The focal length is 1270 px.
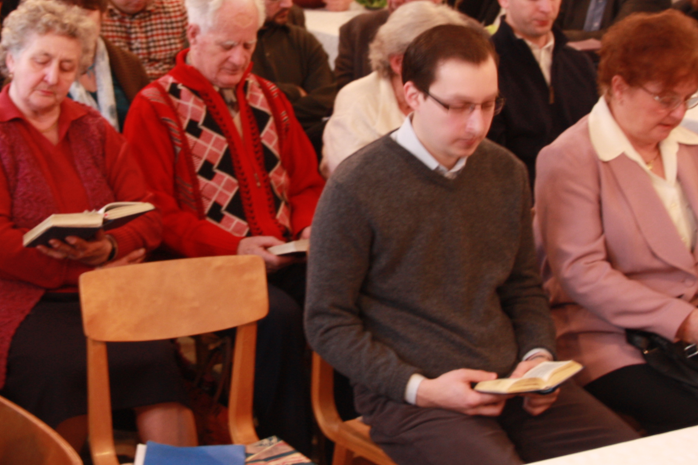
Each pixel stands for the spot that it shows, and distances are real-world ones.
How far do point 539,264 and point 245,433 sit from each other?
0.81 m

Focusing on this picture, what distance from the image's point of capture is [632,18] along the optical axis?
119 inches

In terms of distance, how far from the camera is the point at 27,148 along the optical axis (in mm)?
3181

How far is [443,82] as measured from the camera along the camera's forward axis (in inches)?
102

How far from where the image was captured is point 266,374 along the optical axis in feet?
10.7

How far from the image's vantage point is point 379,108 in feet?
11.7

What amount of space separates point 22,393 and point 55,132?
70 centimetres

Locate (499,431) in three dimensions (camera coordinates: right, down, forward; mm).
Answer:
(300, 401, 2632)

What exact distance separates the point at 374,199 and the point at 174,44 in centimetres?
260

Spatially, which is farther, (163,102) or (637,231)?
(163,102)

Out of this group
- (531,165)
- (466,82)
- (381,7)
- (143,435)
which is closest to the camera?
(466,82)

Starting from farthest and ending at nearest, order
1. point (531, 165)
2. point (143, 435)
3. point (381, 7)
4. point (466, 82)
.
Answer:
1. point (381, 7)
2. point (531, 165)
3. point (143, 435)
4. point (466, 82)

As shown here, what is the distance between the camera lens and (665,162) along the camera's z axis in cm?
303

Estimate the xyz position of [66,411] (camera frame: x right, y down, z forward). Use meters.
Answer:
(-0.67, 0.43, 2.98)

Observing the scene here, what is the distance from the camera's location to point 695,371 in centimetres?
285

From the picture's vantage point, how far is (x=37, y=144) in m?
3.21

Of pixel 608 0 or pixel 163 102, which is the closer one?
pixel 163 102

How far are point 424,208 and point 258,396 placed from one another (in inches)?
34.6

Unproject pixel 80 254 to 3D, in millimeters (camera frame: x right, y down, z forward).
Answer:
(-666, 57, 3108)

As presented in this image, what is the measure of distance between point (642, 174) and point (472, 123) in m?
0.56

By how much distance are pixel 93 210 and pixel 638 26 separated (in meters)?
1.42

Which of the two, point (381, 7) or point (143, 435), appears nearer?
point (143, 435)

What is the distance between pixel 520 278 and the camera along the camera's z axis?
282 centimetres
